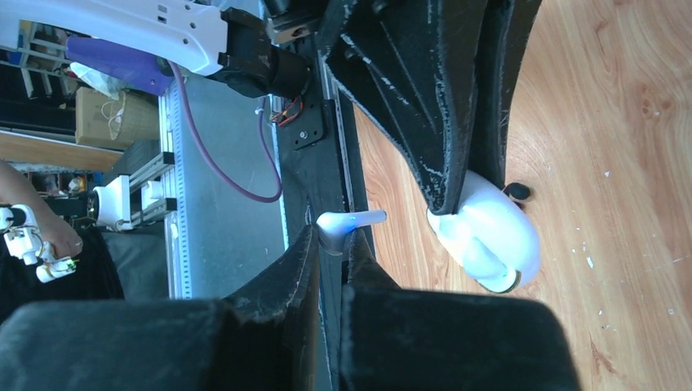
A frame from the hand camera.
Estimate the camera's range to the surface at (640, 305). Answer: Around 25.3 centimeters.
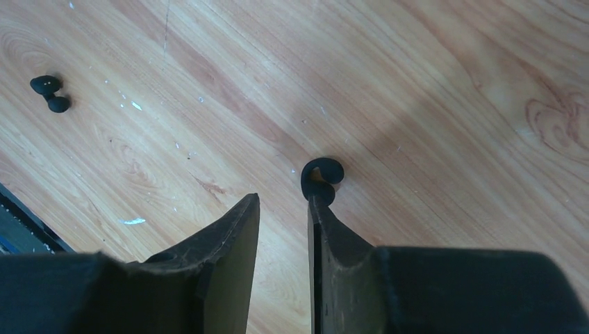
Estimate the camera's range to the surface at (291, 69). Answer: Around 15.0 centimeters.
